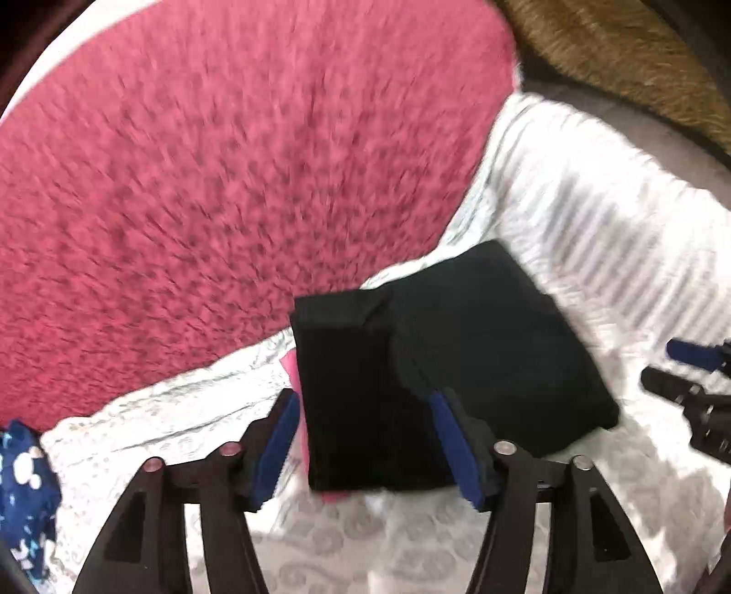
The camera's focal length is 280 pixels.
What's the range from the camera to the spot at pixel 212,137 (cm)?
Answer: 17
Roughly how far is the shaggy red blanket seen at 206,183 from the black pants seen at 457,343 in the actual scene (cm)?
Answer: 26
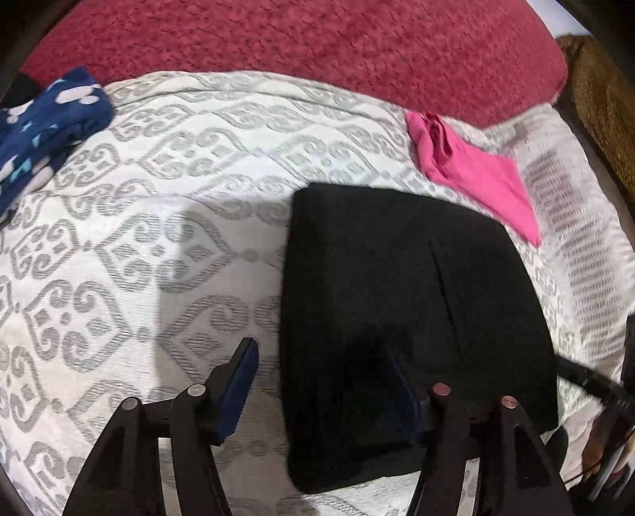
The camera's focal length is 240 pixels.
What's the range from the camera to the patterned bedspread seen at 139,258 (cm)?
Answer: 13
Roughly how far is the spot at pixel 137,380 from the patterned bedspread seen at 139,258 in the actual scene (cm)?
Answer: 8
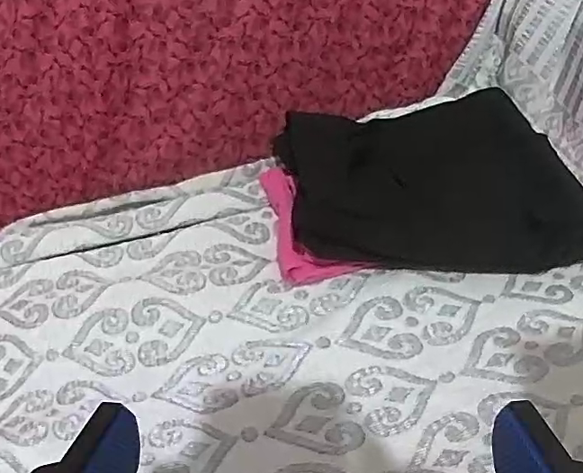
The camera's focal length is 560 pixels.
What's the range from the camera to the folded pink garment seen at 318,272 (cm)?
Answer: 43
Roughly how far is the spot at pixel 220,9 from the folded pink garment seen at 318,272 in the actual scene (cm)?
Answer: 27
